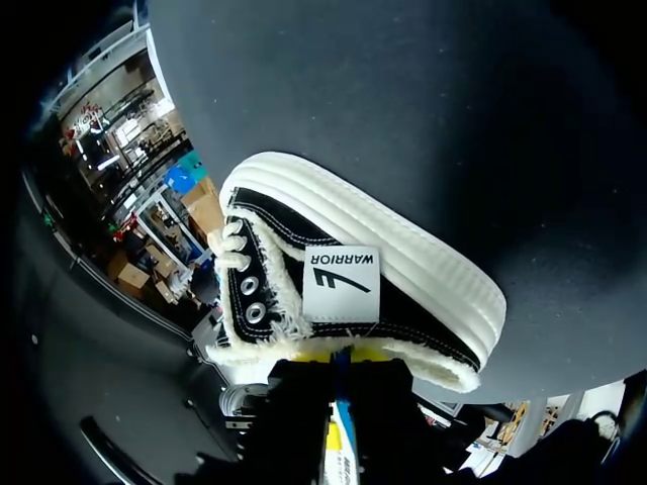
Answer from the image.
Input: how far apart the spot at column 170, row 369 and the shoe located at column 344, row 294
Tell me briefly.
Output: Just about 416.8 centimetres.
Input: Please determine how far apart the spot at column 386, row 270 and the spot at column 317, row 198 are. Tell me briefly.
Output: They're about 5.5 centimetres apart.
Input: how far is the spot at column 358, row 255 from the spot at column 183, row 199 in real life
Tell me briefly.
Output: About 102.2 centimetres.
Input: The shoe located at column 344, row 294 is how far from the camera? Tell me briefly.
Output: Approximately 9.4 centimetres.
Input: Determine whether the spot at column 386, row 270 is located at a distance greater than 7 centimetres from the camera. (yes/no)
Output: yes
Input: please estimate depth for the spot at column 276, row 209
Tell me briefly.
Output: 12.3 centimetres, roughly.
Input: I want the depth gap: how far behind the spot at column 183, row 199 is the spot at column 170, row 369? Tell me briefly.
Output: It's 165.4 centimetres farther away.
